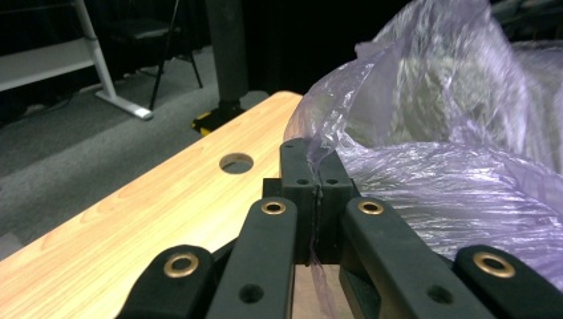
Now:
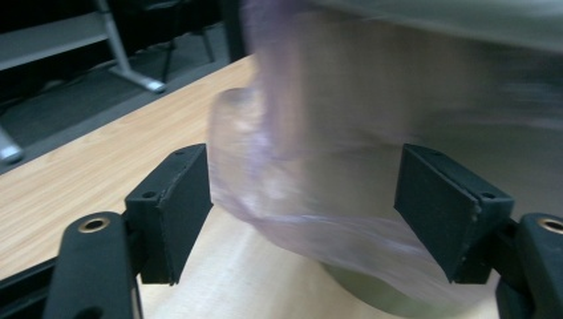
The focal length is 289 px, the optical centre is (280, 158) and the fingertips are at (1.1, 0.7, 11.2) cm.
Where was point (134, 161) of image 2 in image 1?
[135, 247]
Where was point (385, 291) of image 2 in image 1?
out of view
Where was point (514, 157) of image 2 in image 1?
out of view
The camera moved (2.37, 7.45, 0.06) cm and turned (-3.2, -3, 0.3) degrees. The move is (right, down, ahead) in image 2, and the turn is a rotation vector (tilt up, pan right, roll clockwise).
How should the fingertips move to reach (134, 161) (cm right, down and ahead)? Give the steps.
Same point in image 1: (135, 247)
Lens distortion: small
Corrected for the turn = (135, 247) rotated by (3.2, 3, -0.3) degrees = (156, 228)
Disparity in y = 228 - 161 = 67 px
Pixels from centre = 228 - 158 = 70 px
Depth = (focal length * move down - pixels from centre * move ahead) / disparity = (289 * 7.45 - 70 * 0.06) / 67 = (2153.05 - 4.2) / 67 = 2148.85 / 67 = 32.1 cm
Right of the camera = (x - centre x) * depth / focal length = (134 - 280) * 32.1 / 289 = -16.2 cm
Down from the camera = (y - centre y) * depth / focal length = (161 - 158) * 32.1 / 289 = 0.3 cm
Offset = (right, down, depth) - fingertips = (-16.2, 0.3, 32.1) - (1.1, 0.7, 11.2) = (-17.3, -0.4, 20.9) cm
If I closed now, would that point be between the fingertips? no
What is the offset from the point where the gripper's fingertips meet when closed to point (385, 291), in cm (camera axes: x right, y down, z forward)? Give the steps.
Same point in image 1: out of view, so can't triangulate
Estimated depth: about 19.5 cm
Right of the camera: about 7.2 cm
Down from the camera: about 9.1 cm
Offset = (right, down, depth) - fingertips = (7.2, 9.1, 19.5) - (1.1, 0.7, 11.2) = (6.1, 8.4, 8.3) cm
If I closed now, would that point be between the fingertips? no
